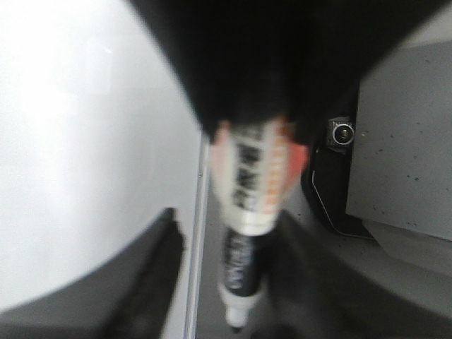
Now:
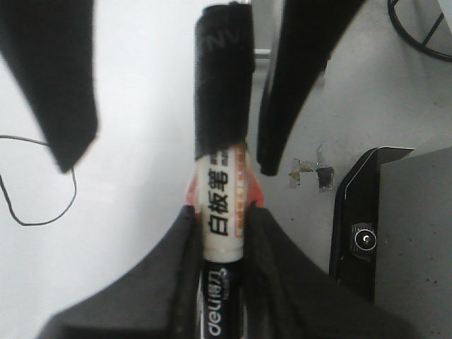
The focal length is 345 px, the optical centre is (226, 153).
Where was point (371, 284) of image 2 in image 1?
[344, 174]
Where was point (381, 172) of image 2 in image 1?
hidden
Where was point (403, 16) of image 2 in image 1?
out of view
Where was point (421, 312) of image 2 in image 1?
[398, 203]
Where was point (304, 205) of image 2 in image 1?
hidden
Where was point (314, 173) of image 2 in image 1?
hidden
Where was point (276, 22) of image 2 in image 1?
moved
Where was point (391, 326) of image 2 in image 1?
on the gripper
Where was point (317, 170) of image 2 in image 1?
hidden
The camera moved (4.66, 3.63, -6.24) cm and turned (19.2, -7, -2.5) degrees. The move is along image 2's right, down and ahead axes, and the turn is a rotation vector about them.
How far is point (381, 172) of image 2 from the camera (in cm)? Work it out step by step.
Same point in image 1: hidden, so can't triangulate
Depth ≈ 85.6 cm
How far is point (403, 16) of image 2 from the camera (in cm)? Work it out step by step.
Same point in image 1: out of view, so can't triangulate
Depth ≈ 120.3 cm
